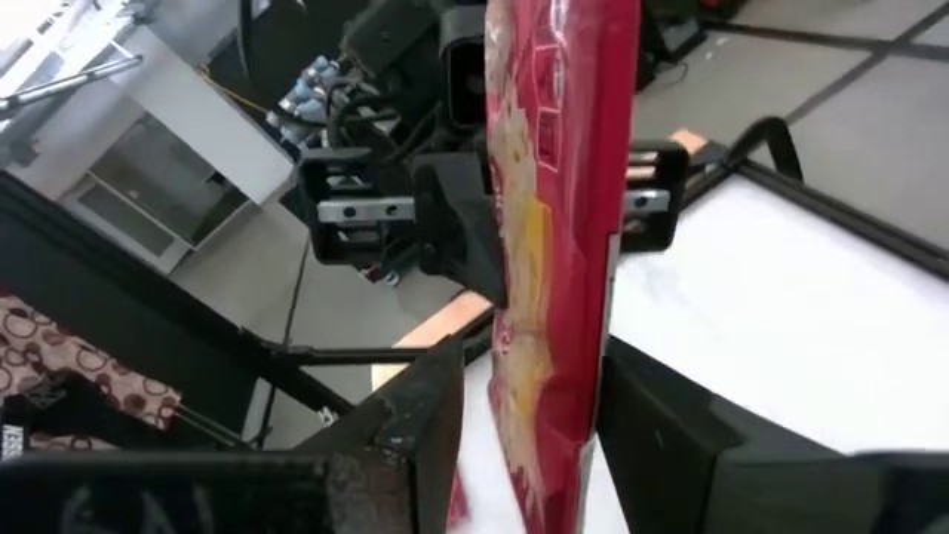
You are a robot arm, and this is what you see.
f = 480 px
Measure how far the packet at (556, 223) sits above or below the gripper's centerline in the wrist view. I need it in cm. Up 3.2 centimeters.
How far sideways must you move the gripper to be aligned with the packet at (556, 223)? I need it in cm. Right 0.5 centimeters.
